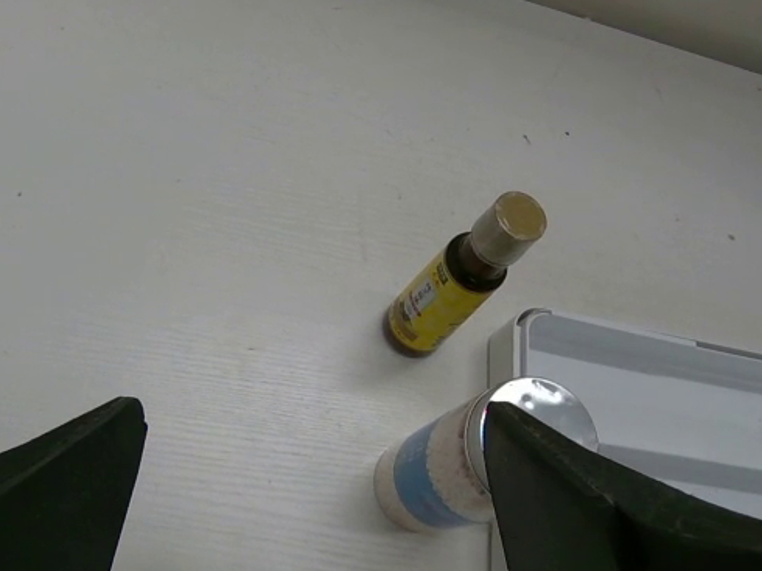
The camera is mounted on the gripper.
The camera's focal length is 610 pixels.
Are your fingers closer to the tray at [736, 428] or the slim yellow bottle at [465, 273]?
Answer:
slim yellow bottle
Approach-axis distance from fingertips to the silver-lidded jar at [431, 478], please. (Unit: mm) Number only.
Answer:
57
Tell me whether the silver-lidded jar at [431, 478] is left or right of the end effector.
Answer:
right
